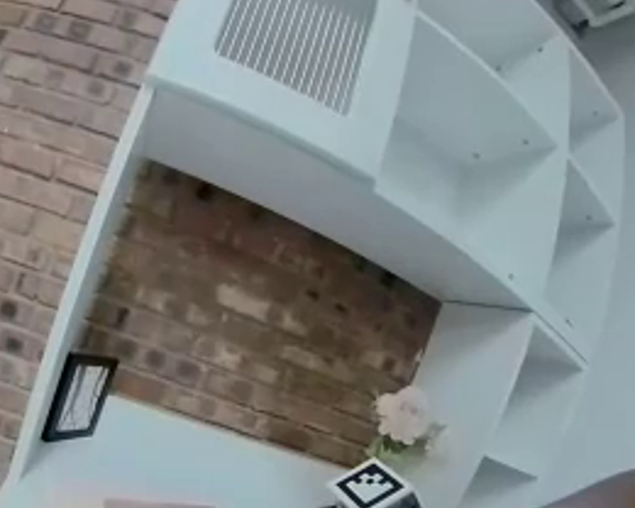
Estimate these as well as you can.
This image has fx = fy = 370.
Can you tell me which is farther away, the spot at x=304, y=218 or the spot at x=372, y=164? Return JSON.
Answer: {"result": "spot at x=304, y=218"}
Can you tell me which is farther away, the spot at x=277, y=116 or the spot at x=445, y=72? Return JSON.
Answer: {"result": "spot at x=445, y=72"}
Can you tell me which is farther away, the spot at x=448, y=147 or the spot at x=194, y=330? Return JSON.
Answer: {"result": "spot at x=448, y=147"}
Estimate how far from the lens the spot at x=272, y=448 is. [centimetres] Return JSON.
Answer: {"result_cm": 68.6}
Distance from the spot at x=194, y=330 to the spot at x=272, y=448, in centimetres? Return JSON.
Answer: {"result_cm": 29.1}
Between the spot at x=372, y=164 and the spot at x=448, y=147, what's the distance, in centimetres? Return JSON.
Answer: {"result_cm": 49.3}
